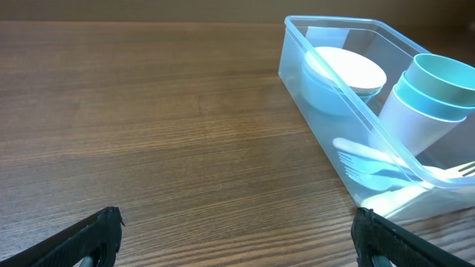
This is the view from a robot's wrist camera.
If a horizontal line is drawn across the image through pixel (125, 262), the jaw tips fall above it.
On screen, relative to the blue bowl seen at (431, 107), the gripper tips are lower.
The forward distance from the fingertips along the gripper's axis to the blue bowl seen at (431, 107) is 15.9 cm.
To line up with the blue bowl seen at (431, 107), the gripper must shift right.
